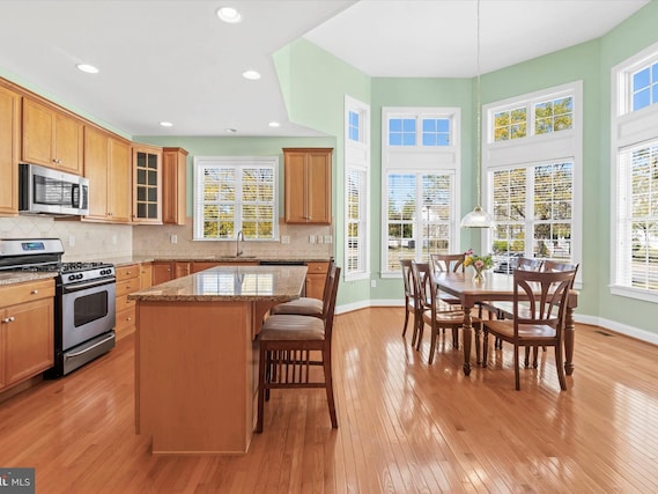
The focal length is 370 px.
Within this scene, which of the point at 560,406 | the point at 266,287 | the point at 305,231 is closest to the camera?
the point at 266,287

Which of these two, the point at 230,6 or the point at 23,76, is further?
the point at 23,76

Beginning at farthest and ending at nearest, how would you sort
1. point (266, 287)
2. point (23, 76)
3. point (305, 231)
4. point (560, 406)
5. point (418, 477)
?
point (305, 231) > point (23, 76) > point (560, 406) > point (266, 287) > point (418, 477)

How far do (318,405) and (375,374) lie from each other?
764 mm

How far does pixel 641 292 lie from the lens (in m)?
4.42

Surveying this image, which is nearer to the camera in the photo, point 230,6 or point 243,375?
point 243,375

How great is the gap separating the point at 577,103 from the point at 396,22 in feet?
9.15

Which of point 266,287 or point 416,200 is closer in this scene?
point 266,287

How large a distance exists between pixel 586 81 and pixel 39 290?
6.77 metres

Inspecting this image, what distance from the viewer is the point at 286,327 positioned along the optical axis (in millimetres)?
2386

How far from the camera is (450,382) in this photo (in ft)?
10.1

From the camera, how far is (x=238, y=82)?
3625 millimetres

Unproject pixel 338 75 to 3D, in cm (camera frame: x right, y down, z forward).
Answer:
(14, -260, 567)

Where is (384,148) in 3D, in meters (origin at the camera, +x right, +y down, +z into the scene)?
(0.92, -1.64, 6.23)

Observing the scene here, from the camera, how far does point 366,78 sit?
20.2ft

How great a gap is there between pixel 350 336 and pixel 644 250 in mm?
3630

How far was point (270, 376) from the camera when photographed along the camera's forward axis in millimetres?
2897

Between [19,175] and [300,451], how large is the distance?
3.20 metres

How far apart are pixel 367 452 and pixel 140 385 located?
1287 millimetres

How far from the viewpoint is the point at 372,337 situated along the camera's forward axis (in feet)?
14.6

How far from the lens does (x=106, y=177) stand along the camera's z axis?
4.48 m

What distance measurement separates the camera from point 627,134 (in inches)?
182

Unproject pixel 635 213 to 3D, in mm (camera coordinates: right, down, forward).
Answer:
(3719, -407, 4578)
